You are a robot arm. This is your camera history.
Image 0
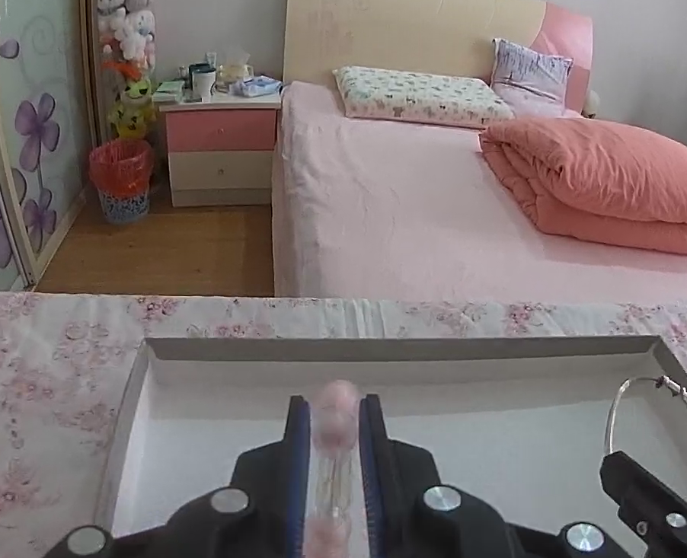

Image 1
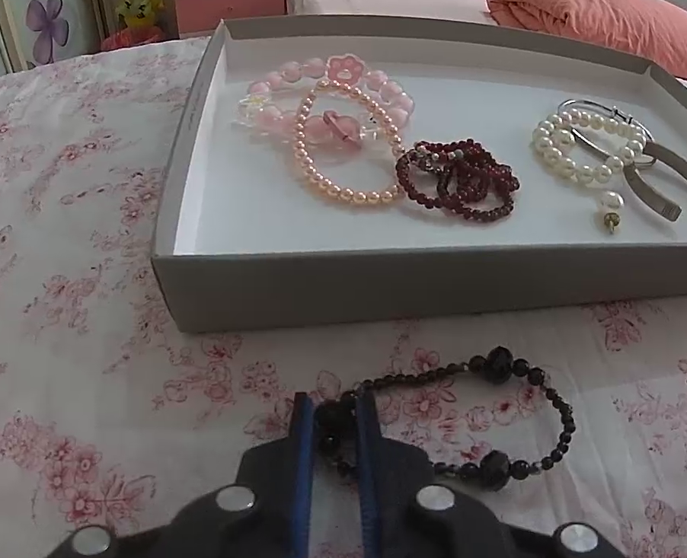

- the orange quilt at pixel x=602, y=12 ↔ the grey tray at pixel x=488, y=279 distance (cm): 117.3
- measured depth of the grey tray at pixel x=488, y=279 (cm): 13.4
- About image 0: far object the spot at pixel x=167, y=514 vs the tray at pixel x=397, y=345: tray at pixel x=397, y=345
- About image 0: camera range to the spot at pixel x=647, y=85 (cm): 209.9
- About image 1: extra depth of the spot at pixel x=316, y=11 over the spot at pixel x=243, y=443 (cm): 111.3
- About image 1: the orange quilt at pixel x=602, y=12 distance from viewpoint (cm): 89.2
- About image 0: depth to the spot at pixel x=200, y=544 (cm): 6.0
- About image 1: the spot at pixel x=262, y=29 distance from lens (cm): 25.3
